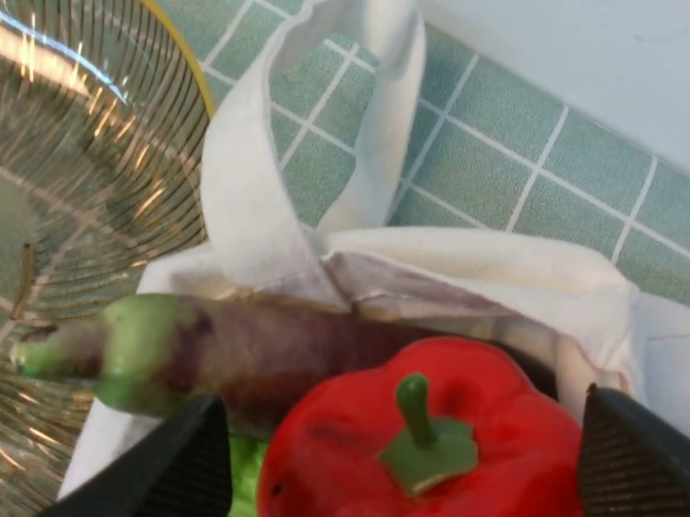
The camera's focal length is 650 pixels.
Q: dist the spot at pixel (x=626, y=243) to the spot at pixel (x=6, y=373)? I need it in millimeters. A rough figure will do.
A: About 256 mm
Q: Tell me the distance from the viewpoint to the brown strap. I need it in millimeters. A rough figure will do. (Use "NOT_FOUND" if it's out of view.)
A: NOT_FOUND
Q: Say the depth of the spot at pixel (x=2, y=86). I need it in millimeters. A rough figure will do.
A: About 244 mm
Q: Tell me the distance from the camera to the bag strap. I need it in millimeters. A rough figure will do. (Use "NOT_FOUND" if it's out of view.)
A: About 168 mm
